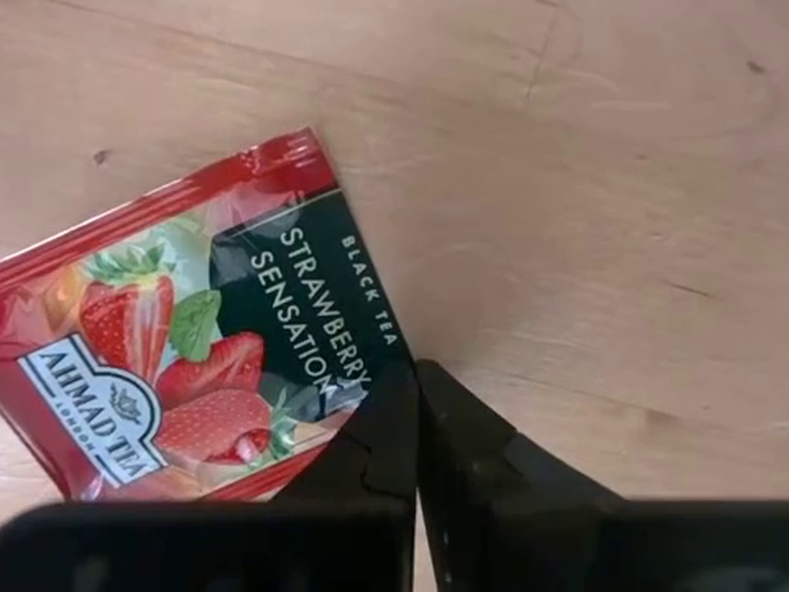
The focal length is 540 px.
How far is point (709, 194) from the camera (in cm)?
8.5
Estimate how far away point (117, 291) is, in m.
0.096
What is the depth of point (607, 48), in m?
0.079
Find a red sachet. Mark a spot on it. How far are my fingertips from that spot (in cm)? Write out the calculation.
Where the fingertips would meet: pixel (423, 384), depth ≈ 10.9 cm
Red sachet: pixel (176, 387), depth ≈ 10.0 cm
Forward = object depth − fingertip depth = 10.0 − 10.9 = -0.9 cm
Right of the fingertips ≈ -4.7 cm
Down from the fingertips ≈ -0.1 cm
Distance = √(forward² + right² + down²) = √((-0.9)² + (-4.7)² + (-0.1)²) = 4.8 cm
